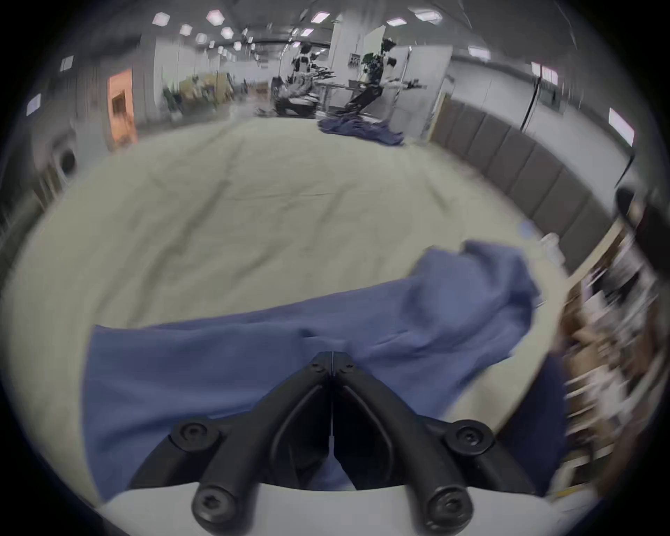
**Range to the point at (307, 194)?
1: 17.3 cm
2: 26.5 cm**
2

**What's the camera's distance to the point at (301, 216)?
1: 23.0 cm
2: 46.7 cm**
1

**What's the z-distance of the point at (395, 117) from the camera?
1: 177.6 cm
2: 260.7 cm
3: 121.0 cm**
2

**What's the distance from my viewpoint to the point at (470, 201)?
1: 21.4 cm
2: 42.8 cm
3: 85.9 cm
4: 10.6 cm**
2

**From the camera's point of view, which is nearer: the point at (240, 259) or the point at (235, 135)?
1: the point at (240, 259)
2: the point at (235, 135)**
1

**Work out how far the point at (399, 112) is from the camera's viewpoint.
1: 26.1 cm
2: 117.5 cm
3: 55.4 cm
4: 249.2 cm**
4

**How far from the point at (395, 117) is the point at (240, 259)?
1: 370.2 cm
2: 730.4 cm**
1

